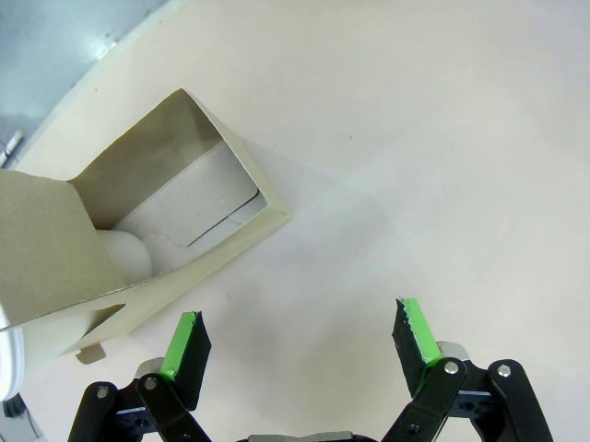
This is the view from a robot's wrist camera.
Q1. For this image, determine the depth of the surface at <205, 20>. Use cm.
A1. It's about 27 centimeters away.

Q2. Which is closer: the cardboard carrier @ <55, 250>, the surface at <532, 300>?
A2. The cardboard carrier @ <55, 250> is in front.

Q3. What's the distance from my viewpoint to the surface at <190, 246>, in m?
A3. It's 0.25 meters away.

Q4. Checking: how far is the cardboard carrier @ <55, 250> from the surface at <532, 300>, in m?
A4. approx 0.31 meters

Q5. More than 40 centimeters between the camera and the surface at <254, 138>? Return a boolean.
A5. False

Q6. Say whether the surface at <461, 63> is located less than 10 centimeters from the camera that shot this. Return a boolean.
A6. False

